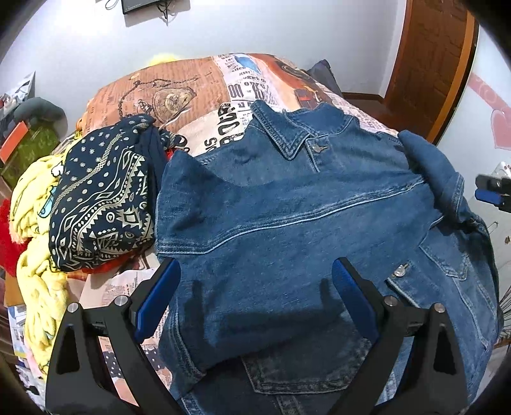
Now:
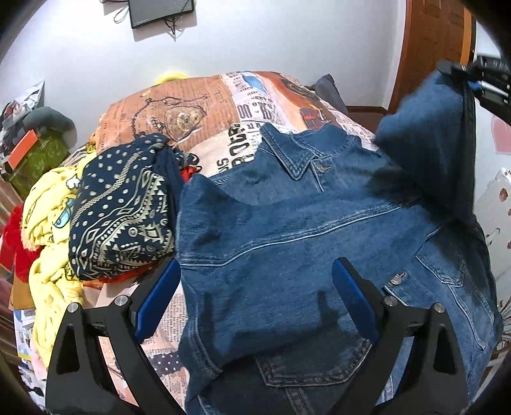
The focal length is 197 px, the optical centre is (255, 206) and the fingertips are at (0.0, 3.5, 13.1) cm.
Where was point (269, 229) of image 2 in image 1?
[260, 211]
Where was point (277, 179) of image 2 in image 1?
[268, 158]
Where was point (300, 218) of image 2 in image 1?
[293, 200]
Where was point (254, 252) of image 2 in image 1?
[241, 238]
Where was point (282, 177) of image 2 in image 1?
[274, 156]
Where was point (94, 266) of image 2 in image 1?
[74, 256]
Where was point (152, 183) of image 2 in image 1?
[133, 164]
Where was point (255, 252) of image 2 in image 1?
[243, 238]
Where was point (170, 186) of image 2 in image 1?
[153, 167]
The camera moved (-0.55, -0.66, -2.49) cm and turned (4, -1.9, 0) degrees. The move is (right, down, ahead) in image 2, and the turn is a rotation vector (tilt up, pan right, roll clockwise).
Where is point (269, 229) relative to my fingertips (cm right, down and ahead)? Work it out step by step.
In image 1: (260, 211)
Lens distortion: small
Without the rotation = (260, 211) rotated by (-4, 1.9, 0) degrees = (267, 225)
Shift in y = 225 - 229 = -4 px, too small to triangulate
Depth ≈ 23.0 cm
Right of the camera = (x - centre x) · depth / focal length = (269 - 255) · 23.0 / 197 = 1.6 cm
Down from the camera = (y - centre y) · depth / focal length = (229 - 206) · 23.0 / 197 = 2.7 cm
From the fingertips = (right, down, depth) - fingertips = (1.6, 2.7, 23.0) - (0.0, 3.5, 13.1) = (1.6, -0.8, 9.9) cm
If I closed now, would that point be between the fingertips? no
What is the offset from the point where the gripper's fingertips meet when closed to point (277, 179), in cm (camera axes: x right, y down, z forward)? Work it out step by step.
In image 1: (268, 158)
Lens distortion: small
Without the rotation = (268, 158) rotated by (-4, 1.9, 0) degrees = (274, 172)
Shift in y = 172 - 179 = -7 px, too small to triangulate
Depth ≈ 29.5 cm
Right of the camera = (x - centre x) · depth / focal length = (277 - 255) · 29.5 / 197 = 3.3 cm
Down from the camera = (y - centre y) · depth / focal length = (179 - 206) · 29.5 / 197 = -4.0 cm
From the fingertips = (right, down, depth) - fingertips = (3.3, -4.0, 29.5) - (0.0, 3.5, 13.1) = (3.3, -7.5, 16.4) cm
If I closed now, would that point be between the fingertips? no
